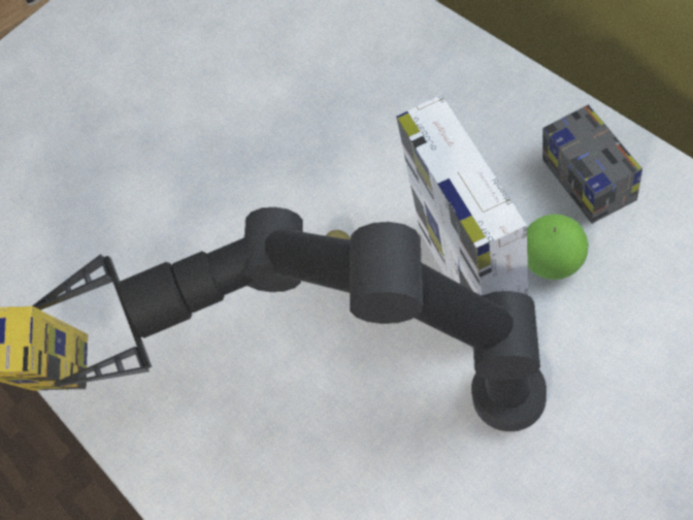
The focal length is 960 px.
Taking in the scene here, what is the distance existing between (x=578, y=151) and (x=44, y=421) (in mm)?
1412

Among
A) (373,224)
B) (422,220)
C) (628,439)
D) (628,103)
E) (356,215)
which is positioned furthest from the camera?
(628,103)

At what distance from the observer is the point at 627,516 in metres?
1.085

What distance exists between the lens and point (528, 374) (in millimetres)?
1009

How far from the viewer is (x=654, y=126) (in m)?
1.595

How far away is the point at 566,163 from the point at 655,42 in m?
0.331

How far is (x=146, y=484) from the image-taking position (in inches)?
47.13

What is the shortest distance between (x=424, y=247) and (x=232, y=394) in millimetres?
319

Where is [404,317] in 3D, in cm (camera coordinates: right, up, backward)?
(5.4, -5.3, -89.2)

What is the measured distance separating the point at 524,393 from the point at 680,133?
0.659m

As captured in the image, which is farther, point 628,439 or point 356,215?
point 356,215

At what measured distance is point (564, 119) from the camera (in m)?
1.259

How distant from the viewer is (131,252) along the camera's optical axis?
1369mm

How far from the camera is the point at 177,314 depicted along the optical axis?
3.412 feet

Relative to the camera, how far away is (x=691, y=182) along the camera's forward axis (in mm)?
1270

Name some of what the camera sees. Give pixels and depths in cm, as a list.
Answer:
- box [591,163]: 122.1 cm

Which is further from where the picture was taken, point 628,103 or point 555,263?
point 628,103

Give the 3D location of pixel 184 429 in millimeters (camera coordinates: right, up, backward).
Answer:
(-207, -217, -1224)
